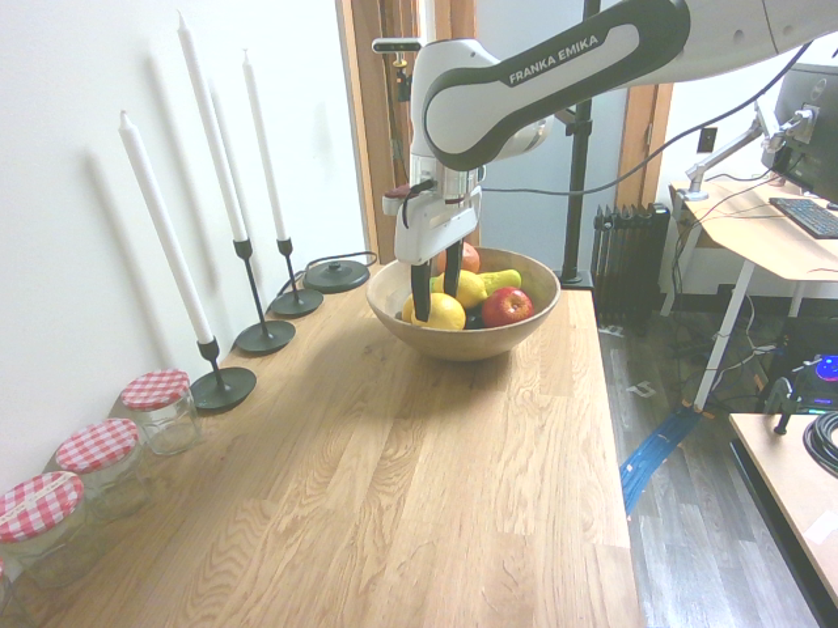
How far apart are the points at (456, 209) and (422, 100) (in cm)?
15.6
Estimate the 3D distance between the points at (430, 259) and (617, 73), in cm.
31.7
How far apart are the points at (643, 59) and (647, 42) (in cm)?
1.2
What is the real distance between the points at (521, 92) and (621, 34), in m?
0.09
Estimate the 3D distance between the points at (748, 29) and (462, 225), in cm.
39.7
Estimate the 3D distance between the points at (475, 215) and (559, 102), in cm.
31.6
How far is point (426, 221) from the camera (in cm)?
63.4
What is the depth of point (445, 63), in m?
0.59
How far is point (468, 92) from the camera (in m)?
0.50
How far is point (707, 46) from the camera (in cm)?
42.8
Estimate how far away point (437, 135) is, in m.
0.52
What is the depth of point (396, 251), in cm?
64.6
